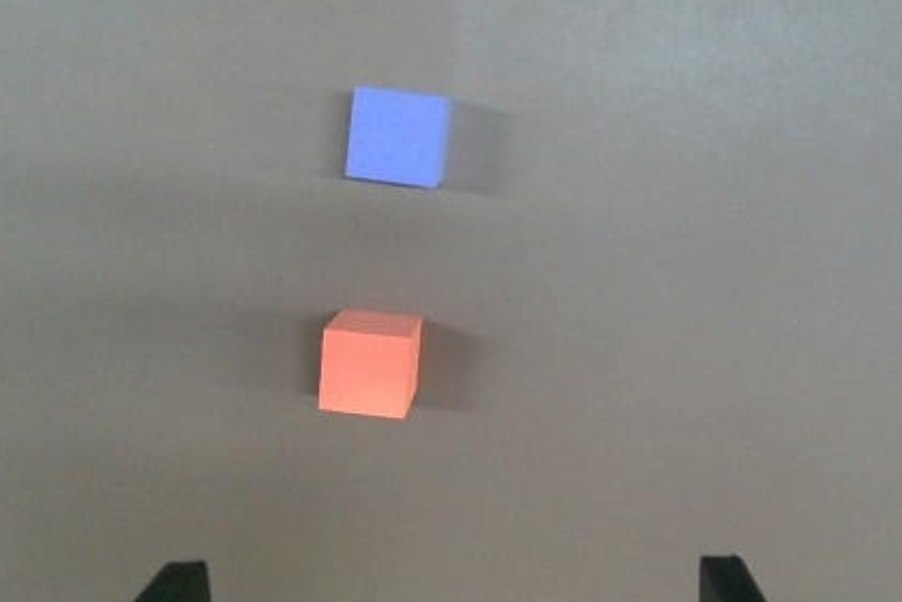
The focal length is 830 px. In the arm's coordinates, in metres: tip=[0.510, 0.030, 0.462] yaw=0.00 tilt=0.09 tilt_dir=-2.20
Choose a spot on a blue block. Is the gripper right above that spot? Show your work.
Blue block: pixel (399, 129)
Where the gripper would land: (523, 233)
Offset right in the image ≈ -0.079 m
Offset up in the image ≈ 0.080 m
Image right, in the arm's axes = (cos(yaw), sin(yaw)) = (cos(0.00), sin(0.00)) = (1.000, 0.000)
Image up, in the arm's axes = (-sin(yaw), cos(yaw)) = (0.000, 1.000)
Move = offset right × image right + offset up × image up = -0.079 × (1.000, 0.000) + 0.080 × (0.000, 1.000) = (-0.079, 0.080) m
New position = tip + move = (0.510, 0.030) + (-0.079, 0.080) = (0.431, 0.110) m
Distance to move = √((-0.079)² + 0.080²) = 0.112 m
Lined up (within 0.02 m)? 0.112 ≥ 0.02, so no
